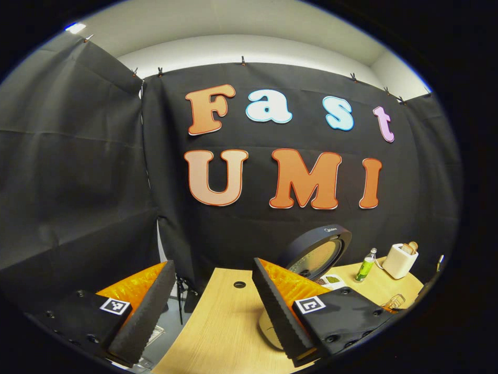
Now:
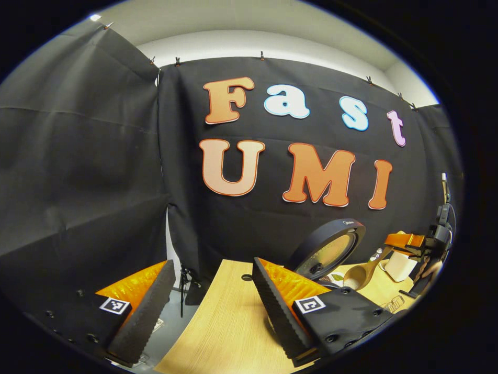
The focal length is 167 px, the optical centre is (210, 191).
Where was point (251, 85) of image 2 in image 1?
[232, 92]
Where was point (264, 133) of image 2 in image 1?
[248, 141]
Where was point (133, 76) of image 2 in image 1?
[116, 90]
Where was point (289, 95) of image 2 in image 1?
[271, 99]
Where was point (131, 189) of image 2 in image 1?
[119, 204]
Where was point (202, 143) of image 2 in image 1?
[186, 155]
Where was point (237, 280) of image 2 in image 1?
[229, 287]
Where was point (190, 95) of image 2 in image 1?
[173, 106]
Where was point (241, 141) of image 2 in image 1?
[224, 150]
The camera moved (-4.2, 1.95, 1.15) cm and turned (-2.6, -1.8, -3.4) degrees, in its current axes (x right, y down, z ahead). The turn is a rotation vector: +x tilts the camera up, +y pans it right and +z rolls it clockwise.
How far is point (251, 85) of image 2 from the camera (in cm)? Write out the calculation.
In image 1: (232, 92)
Lens distortion: too large to triangulate
Depth by eye ≈ 71.4 cm
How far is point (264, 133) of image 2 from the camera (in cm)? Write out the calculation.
In image 1: (248, 141)
Lens distortion: too large to triangulate
Depth by eye ≈ 74.2 cm
